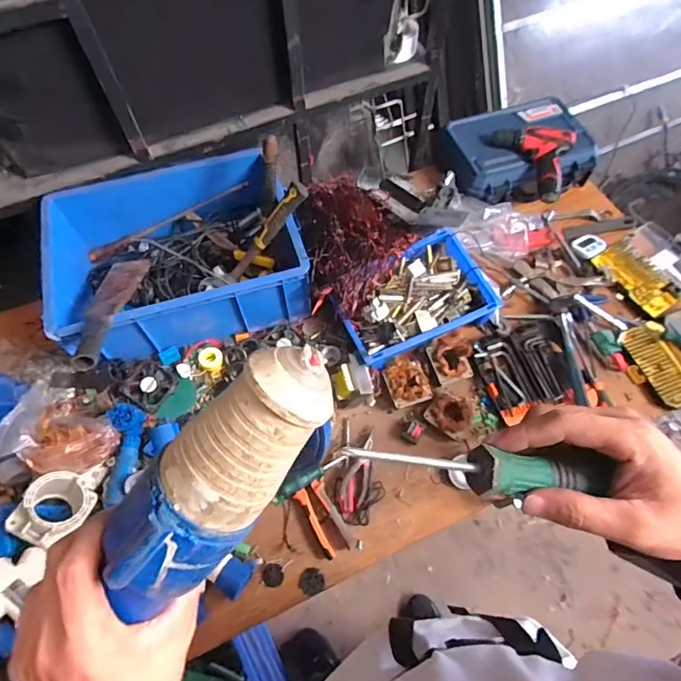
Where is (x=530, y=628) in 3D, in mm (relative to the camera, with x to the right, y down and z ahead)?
(238, 360, 578)

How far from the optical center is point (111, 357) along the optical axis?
0.922 meters

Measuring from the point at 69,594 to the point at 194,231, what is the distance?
37.16 inches

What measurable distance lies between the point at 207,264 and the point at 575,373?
833mm

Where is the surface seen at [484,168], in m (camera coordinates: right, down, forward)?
(0.349, -0.416, 1.120)

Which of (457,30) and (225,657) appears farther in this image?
(457,30)

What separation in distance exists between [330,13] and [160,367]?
855 mm

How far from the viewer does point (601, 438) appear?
0.258 meters

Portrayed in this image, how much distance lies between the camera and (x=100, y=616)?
23.6cm

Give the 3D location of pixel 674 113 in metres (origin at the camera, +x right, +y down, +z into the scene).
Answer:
(1.624, -1.107, 2.252)

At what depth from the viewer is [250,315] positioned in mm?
960

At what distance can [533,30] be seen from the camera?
178.7 cm

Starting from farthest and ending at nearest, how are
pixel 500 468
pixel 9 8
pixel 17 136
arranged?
pixel 17 136
pixel 9 8
pixel 500 468

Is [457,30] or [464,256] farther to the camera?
[457,30]

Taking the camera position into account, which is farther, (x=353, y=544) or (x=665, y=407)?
(x=665, y=407)

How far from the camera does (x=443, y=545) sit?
1.495 m

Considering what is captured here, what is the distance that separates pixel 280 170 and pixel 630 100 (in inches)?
69.57

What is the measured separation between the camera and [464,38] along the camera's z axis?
6.015 ft

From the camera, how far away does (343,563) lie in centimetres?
81.2

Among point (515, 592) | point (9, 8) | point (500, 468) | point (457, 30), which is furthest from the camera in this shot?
point (457, 30)

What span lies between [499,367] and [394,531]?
0.403 metres

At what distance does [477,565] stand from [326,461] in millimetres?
887

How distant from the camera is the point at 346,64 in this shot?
1.125 m
